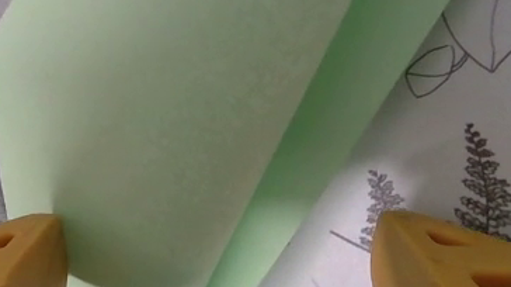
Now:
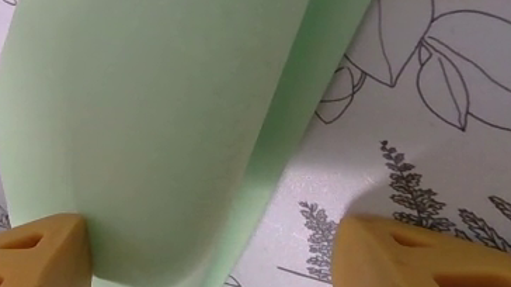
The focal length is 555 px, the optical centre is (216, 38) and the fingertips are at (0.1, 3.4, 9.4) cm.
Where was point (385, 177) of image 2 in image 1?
[462, 160]
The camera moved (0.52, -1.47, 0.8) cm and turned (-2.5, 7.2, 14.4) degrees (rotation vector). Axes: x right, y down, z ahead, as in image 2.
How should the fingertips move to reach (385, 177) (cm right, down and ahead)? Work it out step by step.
Match in image 1: (462, 160)
Lens distortion: small
With the camera's turn undone = (462, 160) rotated by (2.5, -7.2, -14.4) degrees = (400, 77)
Shift in y = 77 - 177 = -100 px
Pixels from centre = 77 - 38 = 39 px
Depth = (focal length * move down - pixels from centre * move ahead) / shift = (555 * (-1.47) - 39 * 0.8) / (-100) = (-815.85 - 31.2) / (-100) = -847.05 / (-100) = 8.5 cm
Right of the camera = (x - centre x) * depth / focal length = (385 - 216) * 8.5 / 555 = 2.6 cm
Down from the camera = (y - centre y) * depth / focal length = (177 - 38) * 8.5 / 555 = 2.1 cm
From the fingertips = (right, down, depth) - fingertips = (2.6, 2.1, 8.5) - (0.1, 3.4, 9.4) = (2.5, -1.3, -0.9) cm
Would the fingertips close on that exact spot? maybe
